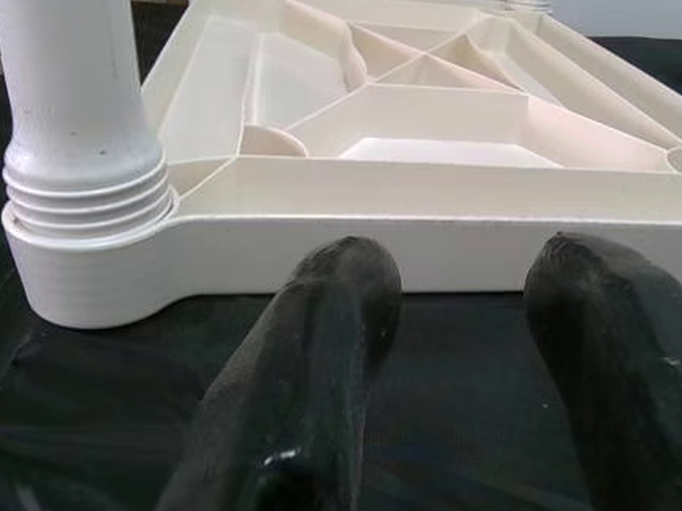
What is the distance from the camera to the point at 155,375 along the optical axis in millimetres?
203

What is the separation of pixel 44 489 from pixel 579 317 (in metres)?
0.147

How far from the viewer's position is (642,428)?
60 millimetres

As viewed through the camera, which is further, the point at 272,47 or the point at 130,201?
the point at 272,47

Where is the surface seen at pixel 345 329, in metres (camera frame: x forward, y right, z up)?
(0.072, 0.001, -0.008)

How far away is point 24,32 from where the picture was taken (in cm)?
16.9

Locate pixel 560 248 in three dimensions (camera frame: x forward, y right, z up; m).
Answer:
(0.088, 0.031, 0.001)

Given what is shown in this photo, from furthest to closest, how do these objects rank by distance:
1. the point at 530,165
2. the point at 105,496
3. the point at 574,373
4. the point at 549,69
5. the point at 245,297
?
the point at 549,69
the point at 530,165
the point at 245,297
the point at 105,496
the point at 574,373

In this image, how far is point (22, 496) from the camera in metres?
0.167

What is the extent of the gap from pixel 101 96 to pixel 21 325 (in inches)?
3.36

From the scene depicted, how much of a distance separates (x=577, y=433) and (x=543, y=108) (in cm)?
32.2

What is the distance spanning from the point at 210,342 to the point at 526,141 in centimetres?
24.1

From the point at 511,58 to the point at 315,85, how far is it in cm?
21.2

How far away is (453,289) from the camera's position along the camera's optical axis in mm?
244

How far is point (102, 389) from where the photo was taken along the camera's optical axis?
0.646ft

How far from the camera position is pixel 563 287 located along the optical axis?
0.083m

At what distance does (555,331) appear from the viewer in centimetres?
8.8

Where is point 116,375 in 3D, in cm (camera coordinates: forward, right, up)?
(20.2, -6.7, -3.6)

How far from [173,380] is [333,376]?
0.489 feet

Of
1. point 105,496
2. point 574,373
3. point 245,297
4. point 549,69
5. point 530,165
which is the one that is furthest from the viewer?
point 549,69

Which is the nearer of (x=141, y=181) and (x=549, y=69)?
(x=141, y=181)

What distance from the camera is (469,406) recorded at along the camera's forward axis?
196 millimetres

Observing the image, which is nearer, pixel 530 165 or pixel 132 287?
pixel 132 287
